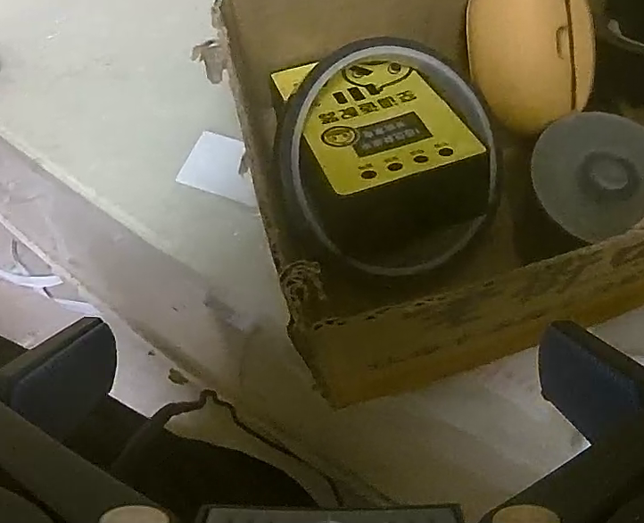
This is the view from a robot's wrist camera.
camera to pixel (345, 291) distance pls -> Roughly 0.225 m.
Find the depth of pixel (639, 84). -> Roughly 0.241 m.
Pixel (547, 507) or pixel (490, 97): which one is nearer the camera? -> Pixel (547, 507).
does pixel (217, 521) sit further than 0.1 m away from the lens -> No.
